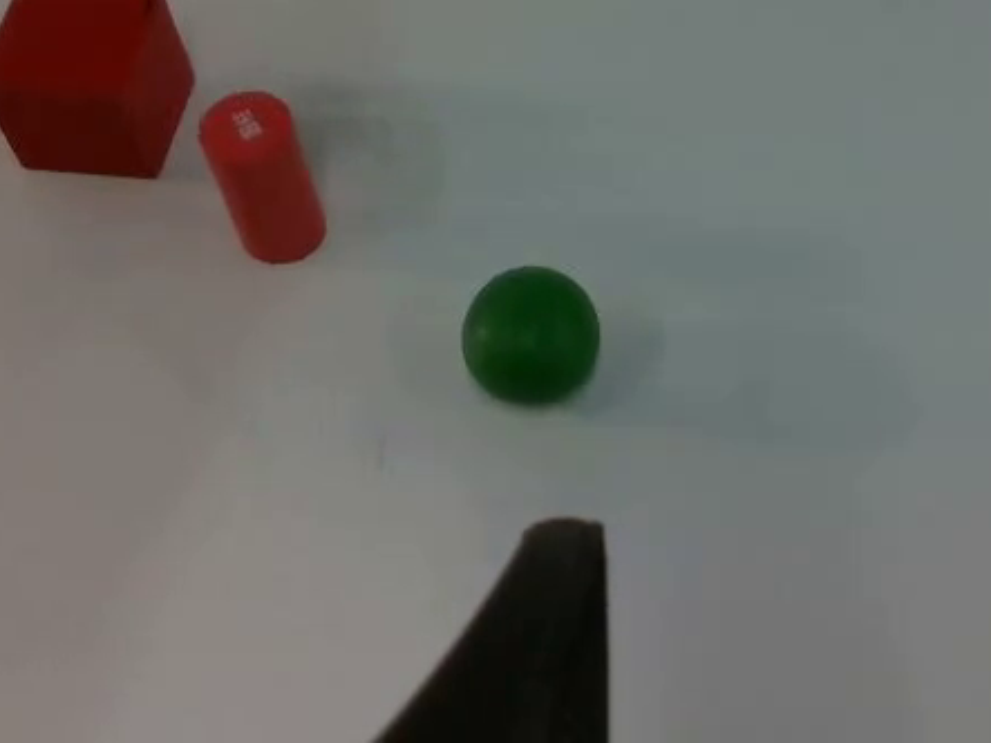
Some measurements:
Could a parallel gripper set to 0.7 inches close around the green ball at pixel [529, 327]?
No.
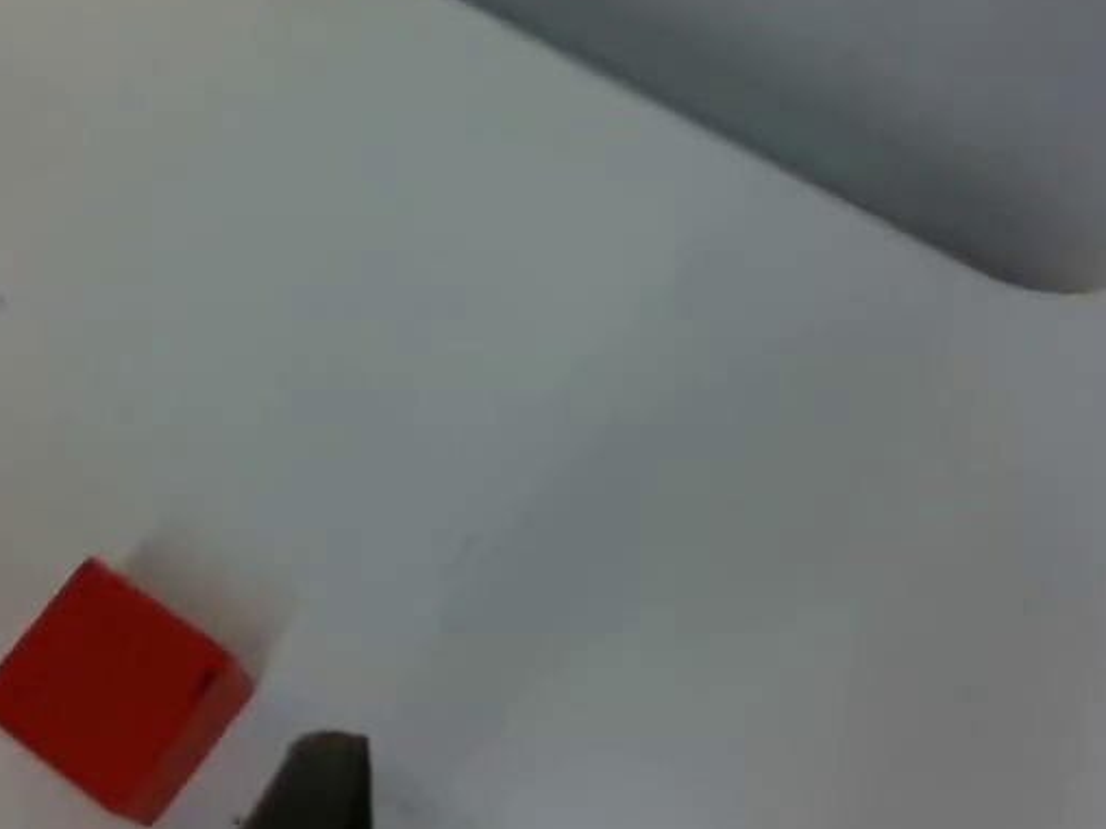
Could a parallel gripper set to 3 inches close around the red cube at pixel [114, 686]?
Yes.
